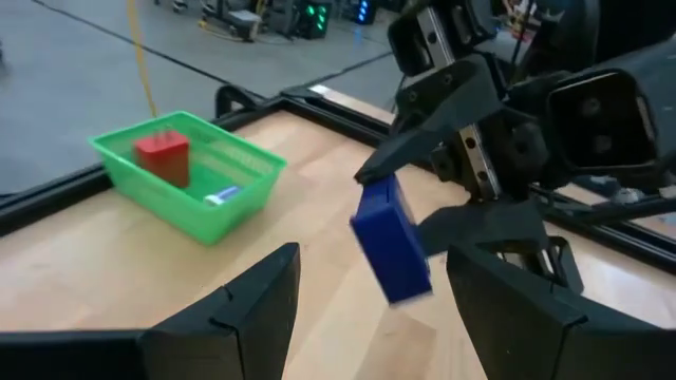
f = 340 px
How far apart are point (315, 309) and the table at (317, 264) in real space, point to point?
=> Around 51 mm.
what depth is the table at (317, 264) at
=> About 333 mm from the camera.
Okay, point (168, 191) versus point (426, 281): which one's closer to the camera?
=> Point (426, 281) is nearer.
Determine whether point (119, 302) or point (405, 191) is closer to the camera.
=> That would be point (119, 302).
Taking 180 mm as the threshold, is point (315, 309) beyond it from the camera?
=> Yes.
